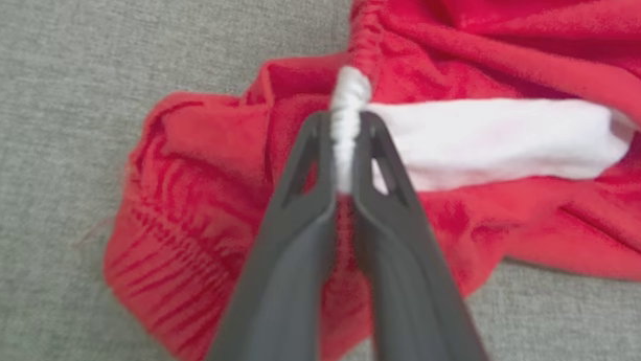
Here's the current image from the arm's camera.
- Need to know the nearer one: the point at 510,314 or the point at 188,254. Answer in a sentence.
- Of the two, the point at 510,314 and the point at 188,254, the one nearest the camera is the point at 188,254.
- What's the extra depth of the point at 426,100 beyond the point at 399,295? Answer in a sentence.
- The camera's distance to the point at 426,100 is greater than its distance to the point at 399,295 by 2.2 inches.
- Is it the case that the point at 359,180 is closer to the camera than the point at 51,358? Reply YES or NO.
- YES
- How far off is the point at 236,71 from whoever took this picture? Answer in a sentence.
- The point at 236,71 sits 5.7 inches from the camera.
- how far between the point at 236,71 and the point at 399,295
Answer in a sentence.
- Between the point at 236,71 and the point at 399,295, the distance is 3.8 inches.
